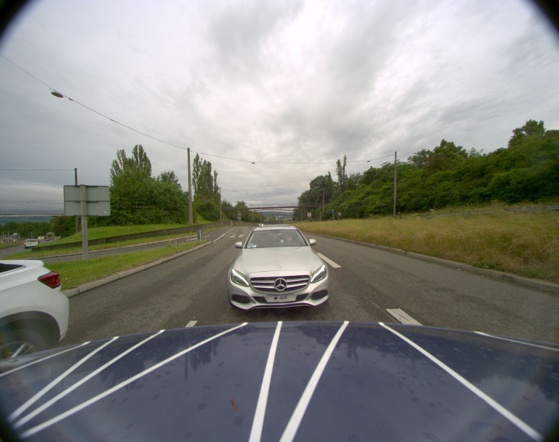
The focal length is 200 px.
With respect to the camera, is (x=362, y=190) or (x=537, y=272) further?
(x=362, y=190)

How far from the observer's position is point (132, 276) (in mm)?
6320

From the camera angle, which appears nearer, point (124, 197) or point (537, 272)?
point (537, 272)

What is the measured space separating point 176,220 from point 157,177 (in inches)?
496

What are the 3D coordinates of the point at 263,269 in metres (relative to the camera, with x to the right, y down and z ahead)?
(-0.29, 0.79, 3.37)

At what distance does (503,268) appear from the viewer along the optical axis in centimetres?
488

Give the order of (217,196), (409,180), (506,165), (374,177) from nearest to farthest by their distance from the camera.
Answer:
(506,165), (409,180), (374,177), (217,196)

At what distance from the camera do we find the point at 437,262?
21.3 ft

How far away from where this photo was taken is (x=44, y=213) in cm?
5568

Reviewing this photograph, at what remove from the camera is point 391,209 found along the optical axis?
36.0m

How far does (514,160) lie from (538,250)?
90.0 feet

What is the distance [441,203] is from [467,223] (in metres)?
23.0

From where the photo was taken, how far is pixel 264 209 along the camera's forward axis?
78.5 m

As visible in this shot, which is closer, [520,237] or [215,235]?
[520,237]

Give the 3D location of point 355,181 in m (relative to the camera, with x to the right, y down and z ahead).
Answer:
(30.08, -16.78, 78.67)

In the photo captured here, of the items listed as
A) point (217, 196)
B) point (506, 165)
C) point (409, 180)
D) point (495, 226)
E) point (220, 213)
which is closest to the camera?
point (495, 226)

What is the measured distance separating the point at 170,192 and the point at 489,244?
33.8m

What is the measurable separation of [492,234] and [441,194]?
25.4m

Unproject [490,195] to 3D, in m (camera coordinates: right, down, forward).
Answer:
(23.18, -3.04, 21.63)

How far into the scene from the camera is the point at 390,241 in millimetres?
9567

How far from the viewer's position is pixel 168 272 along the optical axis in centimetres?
709

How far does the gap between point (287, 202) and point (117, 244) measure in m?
61.3

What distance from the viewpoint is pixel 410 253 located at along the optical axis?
795 centimetres
